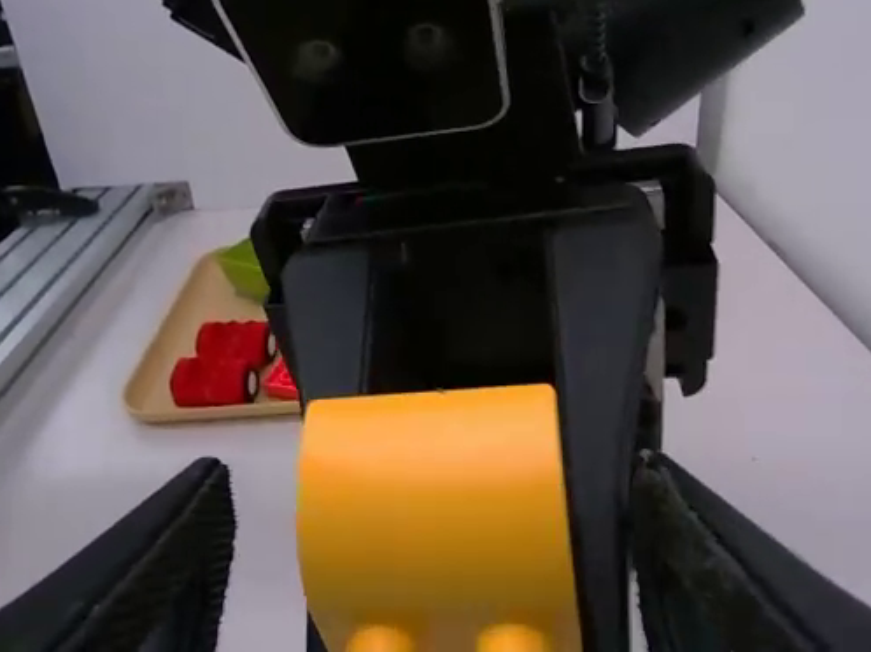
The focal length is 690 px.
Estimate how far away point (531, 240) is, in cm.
13.4
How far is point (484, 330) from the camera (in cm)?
14.5
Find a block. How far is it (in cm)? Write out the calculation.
Location: (435, 502)
Opposite edges: (299, 536), (566, 516)
Apparent size = sqrt((566 - 299)**2 + (536 - 516)**2) = 268 px
Physical size ~ 3.2 cm
Depth = focal length * physical size / apparent size = 690 * 3.2 / 268 = 8.2 cm
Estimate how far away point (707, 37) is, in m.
0.187
